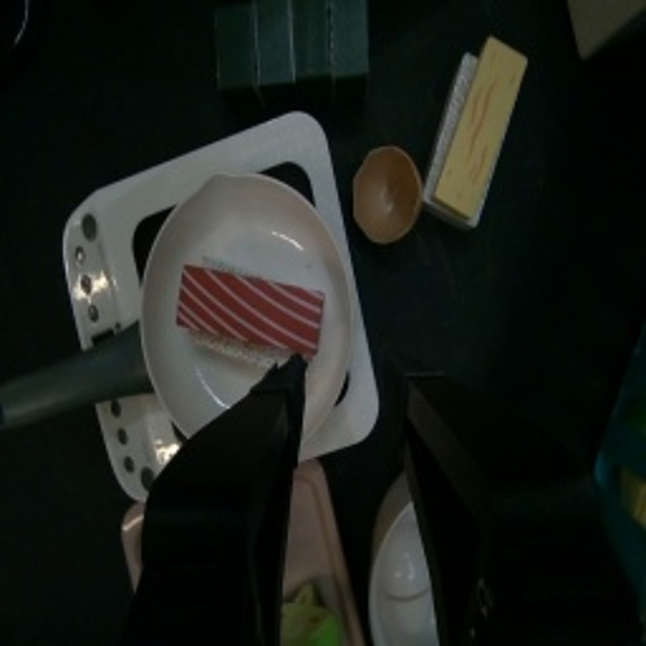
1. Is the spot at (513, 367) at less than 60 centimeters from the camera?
Yep.
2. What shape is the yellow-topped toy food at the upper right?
A long rectangular block
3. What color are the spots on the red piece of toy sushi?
It has white stripes, not spots.
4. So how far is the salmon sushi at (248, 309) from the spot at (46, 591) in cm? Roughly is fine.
21
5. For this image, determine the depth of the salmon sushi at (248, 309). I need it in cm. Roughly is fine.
20
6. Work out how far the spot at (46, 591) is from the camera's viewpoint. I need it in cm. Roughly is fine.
26
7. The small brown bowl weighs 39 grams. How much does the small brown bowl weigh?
The small brown bowl weighs 39 grams.
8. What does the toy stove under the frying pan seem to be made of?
Plastic
